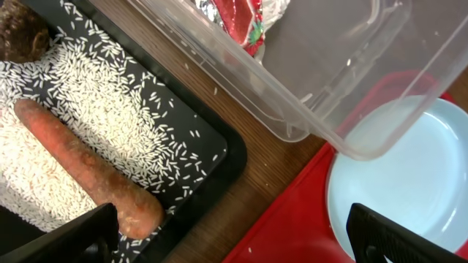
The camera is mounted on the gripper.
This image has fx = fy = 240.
State the lateral offset of the orange-brown stick at (x=88, y=172) with respect to the gripper tips.
Left: 4.5 in.
What about the red wrapper at (x=245, y=18), within 10 in of the jaw tips?
Yep.
fingertips to the black tray at (x=230, y=157) under 3 in?
Nope.
